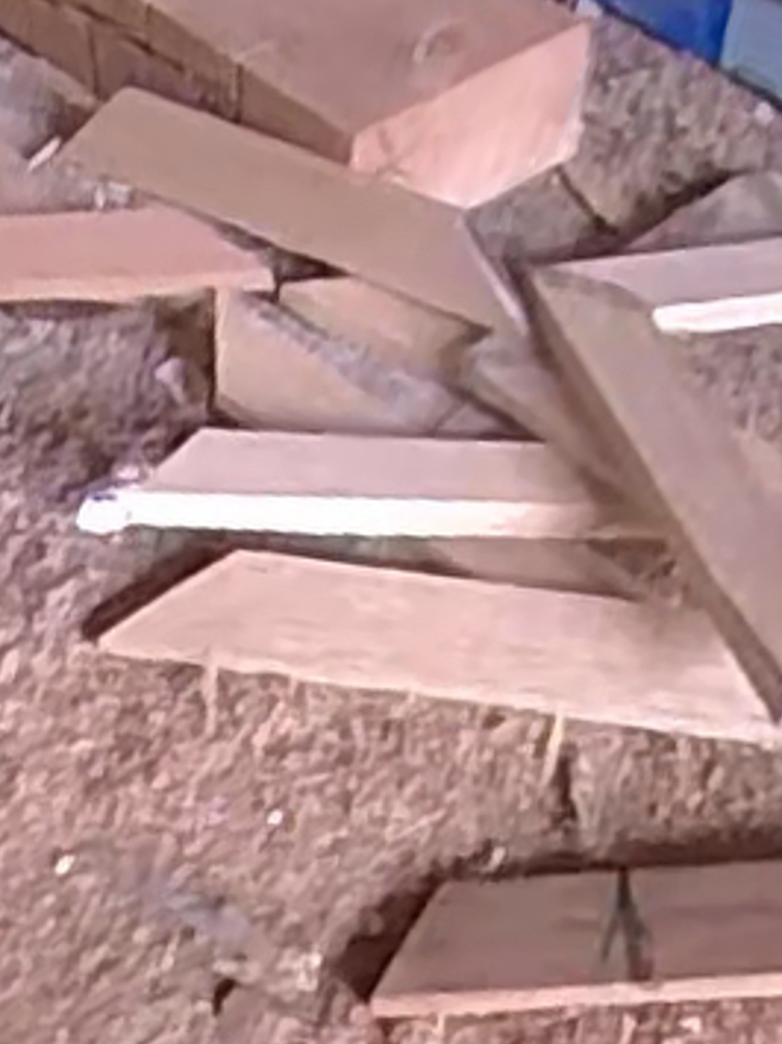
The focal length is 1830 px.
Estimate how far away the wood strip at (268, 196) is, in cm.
67.7
